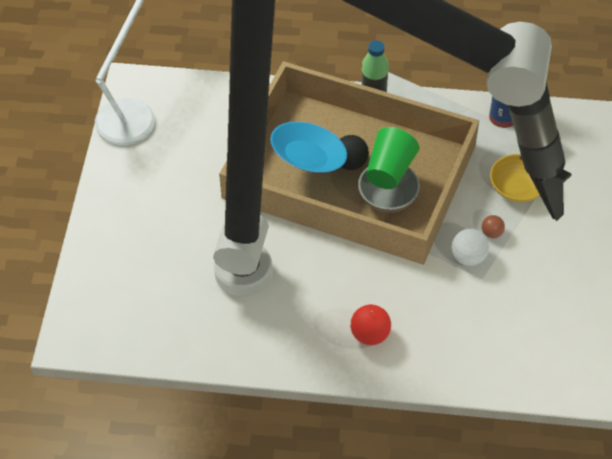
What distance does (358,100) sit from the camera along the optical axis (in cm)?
262.6

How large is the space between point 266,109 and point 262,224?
34.8 cm

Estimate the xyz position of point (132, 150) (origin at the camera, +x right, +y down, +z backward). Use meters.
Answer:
(-0.333, -0.151, -2.606)

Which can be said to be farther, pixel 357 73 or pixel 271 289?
pixel 357 73

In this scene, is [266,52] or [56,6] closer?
[266,52]

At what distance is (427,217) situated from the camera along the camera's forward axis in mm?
2504

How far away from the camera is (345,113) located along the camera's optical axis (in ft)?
8.707

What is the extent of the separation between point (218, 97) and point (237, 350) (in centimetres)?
58.4

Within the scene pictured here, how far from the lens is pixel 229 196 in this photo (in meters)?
2.215

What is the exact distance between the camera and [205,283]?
7.955ft

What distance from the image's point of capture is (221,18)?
152.32 inches

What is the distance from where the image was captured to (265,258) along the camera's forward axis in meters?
2.413

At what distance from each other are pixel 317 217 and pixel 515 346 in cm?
42.3

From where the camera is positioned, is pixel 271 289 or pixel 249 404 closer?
pixel 271 289

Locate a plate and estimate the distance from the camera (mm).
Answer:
[308, 146], 2525 mm

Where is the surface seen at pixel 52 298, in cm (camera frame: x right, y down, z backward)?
(-44.9, 12.3, -240.7)

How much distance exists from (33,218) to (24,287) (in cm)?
21.0

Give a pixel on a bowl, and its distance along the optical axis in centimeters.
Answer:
(513, 179), 255.4 centimeters

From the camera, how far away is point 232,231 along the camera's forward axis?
2.287 meters
